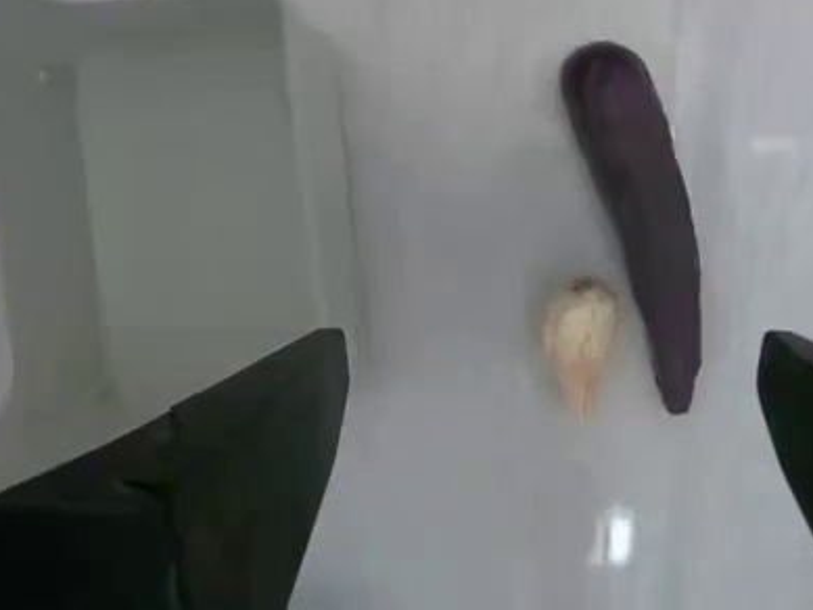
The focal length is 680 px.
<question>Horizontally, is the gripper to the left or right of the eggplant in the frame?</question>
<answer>left</answer>
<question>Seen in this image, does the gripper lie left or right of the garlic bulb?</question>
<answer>left</answer>
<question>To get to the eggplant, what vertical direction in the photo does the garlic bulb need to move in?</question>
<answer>up</answer>
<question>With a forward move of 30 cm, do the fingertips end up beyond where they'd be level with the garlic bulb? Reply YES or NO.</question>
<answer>YES</answer>
